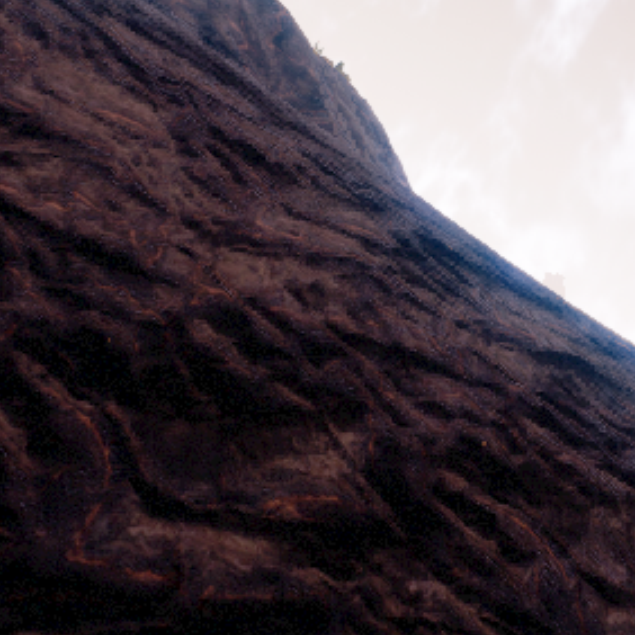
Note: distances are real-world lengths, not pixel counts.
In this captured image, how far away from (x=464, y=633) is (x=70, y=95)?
22.3ft

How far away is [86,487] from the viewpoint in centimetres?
460

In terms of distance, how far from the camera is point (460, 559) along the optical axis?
504 cm

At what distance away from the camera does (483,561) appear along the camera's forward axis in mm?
5069

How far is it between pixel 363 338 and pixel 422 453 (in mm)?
1434

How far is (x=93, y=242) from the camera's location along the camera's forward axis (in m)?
6.59

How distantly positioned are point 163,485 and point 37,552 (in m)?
0.83

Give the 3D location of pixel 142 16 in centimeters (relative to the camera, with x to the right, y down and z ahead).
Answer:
(-289, -506, 1207)

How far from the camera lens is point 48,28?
935cm

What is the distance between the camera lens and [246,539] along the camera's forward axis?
4693 millimetres

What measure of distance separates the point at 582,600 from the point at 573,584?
0.12 metres

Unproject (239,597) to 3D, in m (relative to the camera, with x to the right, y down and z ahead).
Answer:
(-0.34, 1.39, 4.31)

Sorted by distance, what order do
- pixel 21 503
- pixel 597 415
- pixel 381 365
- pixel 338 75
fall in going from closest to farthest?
pixel 21 503 < pixel 381 365 < pixel 597 415 < pixel 338 75

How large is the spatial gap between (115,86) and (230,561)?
656 cm

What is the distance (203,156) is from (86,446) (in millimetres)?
4705

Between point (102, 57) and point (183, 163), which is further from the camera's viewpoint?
point (102, 57)

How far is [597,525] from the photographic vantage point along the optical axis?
5.83m

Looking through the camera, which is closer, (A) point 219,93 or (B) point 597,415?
(B) point 597,415

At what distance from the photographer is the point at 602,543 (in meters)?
5.65

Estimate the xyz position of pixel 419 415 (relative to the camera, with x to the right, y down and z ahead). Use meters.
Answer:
(0.89, 0.77, 6.28)

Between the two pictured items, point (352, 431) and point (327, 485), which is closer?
point (327, 485)

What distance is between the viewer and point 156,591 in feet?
13.7

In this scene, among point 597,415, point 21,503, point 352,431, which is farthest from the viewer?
point 597,415
